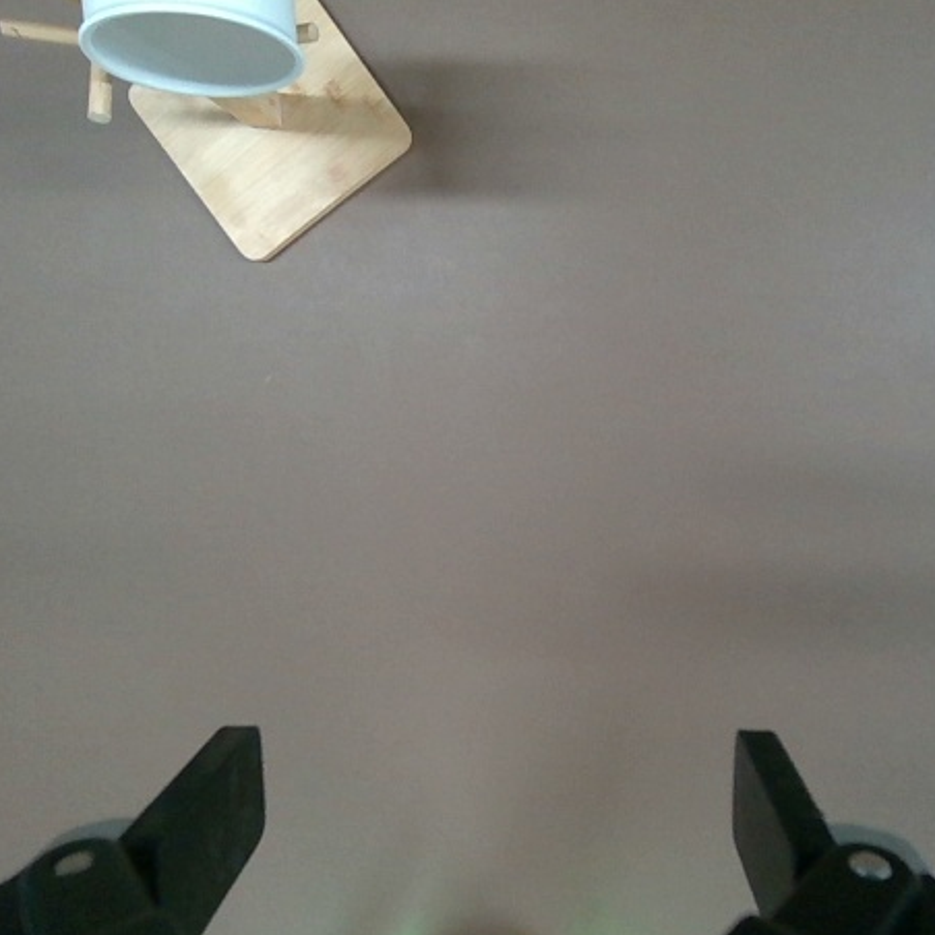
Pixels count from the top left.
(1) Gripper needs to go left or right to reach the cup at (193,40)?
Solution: Left
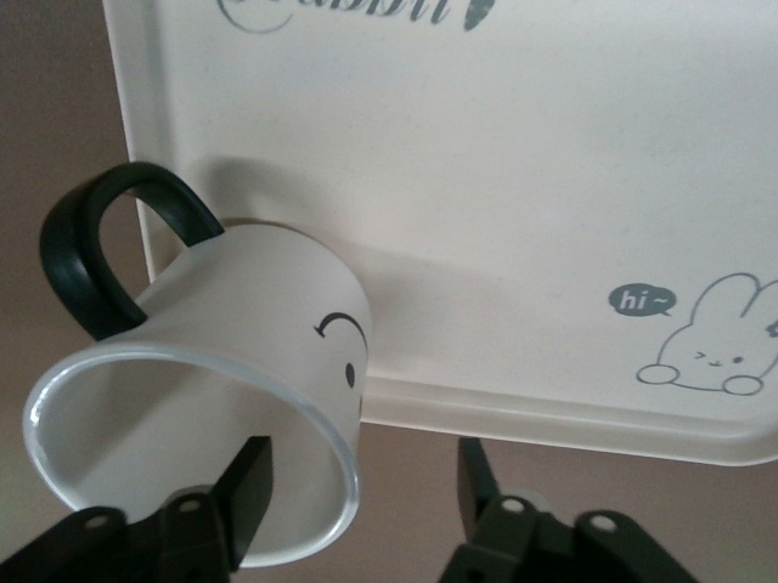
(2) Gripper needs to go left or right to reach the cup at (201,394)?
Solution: Left
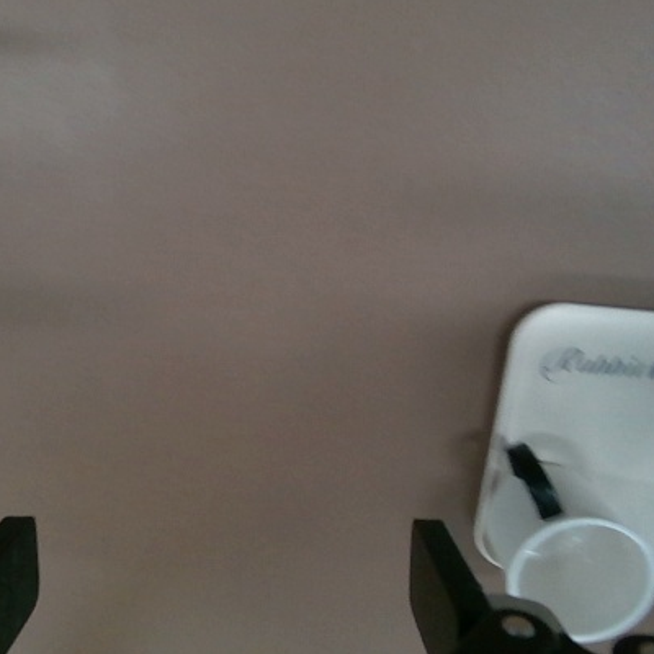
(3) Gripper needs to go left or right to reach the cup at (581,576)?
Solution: Right
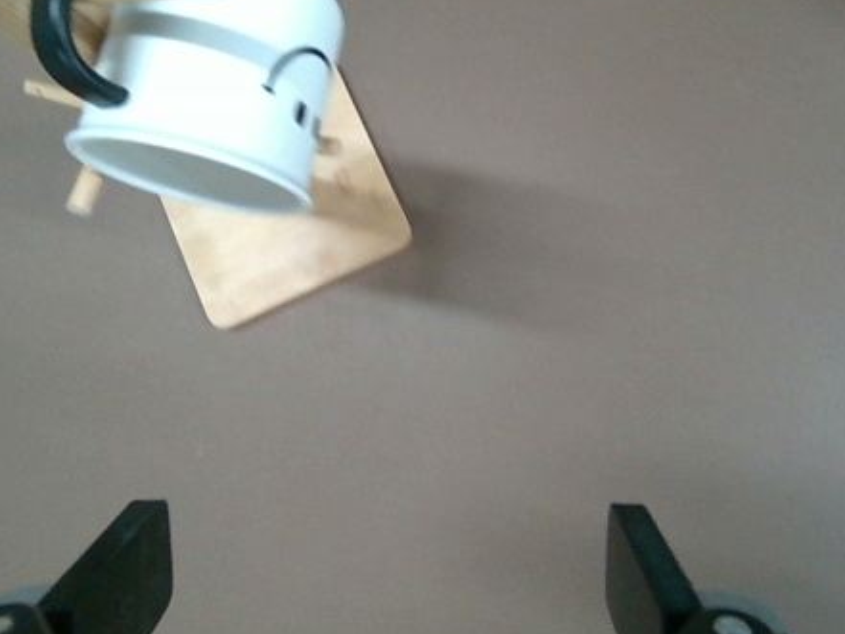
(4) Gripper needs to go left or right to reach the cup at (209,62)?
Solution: Left
